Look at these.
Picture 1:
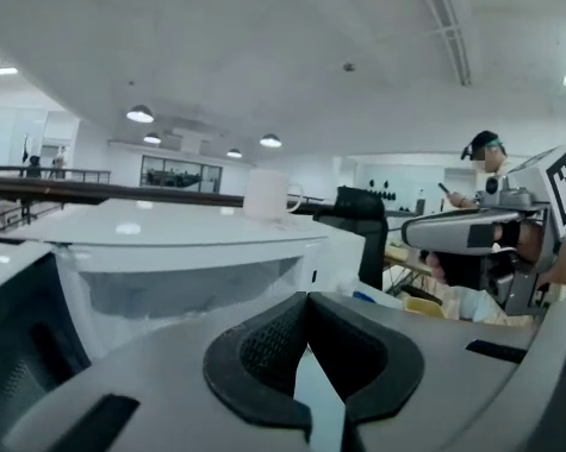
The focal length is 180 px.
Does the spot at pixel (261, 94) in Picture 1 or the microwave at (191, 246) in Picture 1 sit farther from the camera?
spot at pixel (261, 94) in Picture 1
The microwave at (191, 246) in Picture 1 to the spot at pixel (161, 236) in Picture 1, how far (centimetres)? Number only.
3.8
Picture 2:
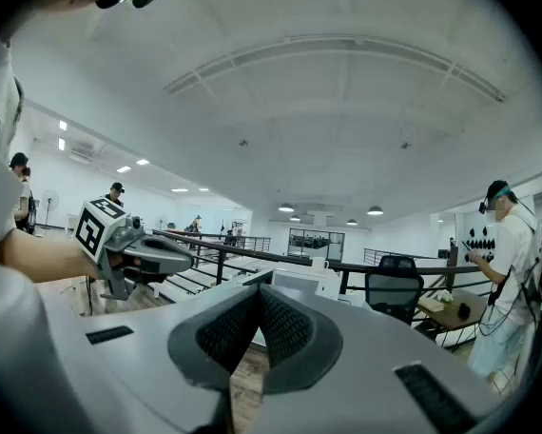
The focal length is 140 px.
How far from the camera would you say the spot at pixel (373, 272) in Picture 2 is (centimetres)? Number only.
108.7
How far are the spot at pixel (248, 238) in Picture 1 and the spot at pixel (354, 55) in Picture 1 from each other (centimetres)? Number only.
336.3
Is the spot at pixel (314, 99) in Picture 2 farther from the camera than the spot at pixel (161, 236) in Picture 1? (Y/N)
Y
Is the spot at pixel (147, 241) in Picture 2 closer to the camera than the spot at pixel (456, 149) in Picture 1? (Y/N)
Y
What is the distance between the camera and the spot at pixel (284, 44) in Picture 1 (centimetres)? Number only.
197.2
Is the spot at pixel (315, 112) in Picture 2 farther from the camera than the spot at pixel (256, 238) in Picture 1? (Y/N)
Y
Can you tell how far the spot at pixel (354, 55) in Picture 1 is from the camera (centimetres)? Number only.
193.5
